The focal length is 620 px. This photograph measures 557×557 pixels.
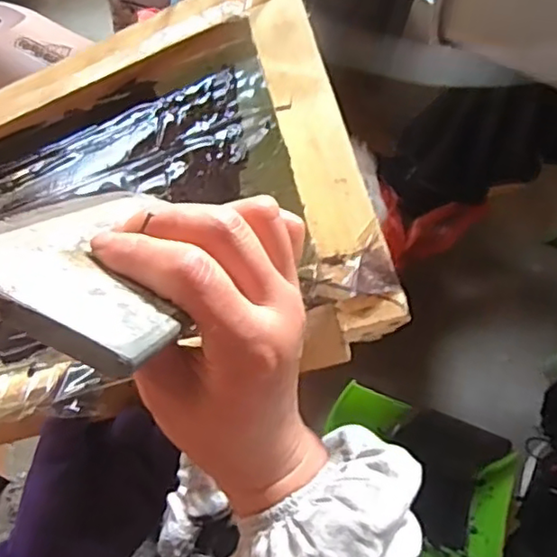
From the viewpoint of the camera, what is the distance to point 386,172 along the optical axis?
1.093 metres

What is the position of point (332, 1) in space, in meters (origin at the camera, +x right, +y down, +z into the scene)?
(0.086, -0.471, 1.056)

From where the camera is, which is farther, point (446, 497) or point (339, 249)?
point (446, 497)

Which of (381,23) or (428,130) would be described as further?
(381,23)

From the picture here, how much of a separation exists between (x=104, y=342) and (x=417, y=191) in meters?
0.956

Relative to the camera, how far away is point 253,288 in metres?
0.244

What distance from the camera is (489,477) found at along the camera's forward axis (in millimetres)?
859

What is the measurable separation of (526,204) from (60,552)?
3.696ft

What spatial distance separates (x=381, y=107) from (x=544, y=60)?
0.645m

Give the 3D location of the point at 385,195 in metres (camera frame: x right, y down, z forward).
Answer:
(0.165, -0.136, 1.030)

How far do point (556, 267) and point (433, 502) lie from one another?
0.530m

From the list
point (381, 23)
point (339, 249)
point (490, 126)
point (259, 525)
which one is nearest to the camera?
point (259, 525)

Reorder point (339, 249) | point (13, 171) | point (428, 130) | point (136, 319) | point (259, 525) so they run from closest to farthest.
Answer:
1. point (136, 319)
2. point (259, 525)
3. point (339, 249)
4. point (13, 171)
5. point (428, 130)

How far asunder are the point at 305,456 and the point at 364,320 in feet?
0.228

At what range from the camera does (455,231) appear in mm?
1042

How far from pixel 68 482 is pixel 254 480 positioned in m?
0.127

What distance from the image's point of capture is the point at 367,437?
13.59 inches

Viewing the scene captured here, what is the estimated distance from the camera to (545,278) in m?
1.156

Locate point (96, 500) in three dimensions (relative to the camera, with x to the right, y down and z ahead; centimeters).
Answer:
(-10.6, 12.9, 35.5)

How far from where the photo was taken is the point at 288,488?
0.287 meters

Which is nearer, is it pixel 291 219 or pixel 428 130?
pixel 291 219

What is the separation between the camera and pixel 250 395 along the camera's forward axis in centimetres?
24.6

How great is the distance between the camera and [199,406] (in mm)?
253
